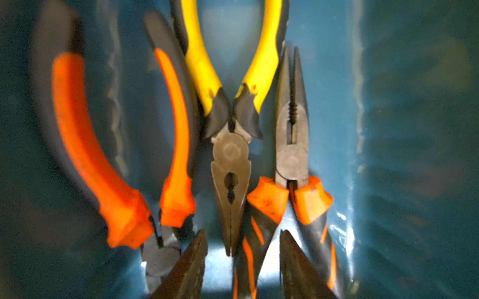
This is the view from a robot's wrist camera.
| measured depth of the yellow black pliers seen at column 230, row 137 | 86 mm |
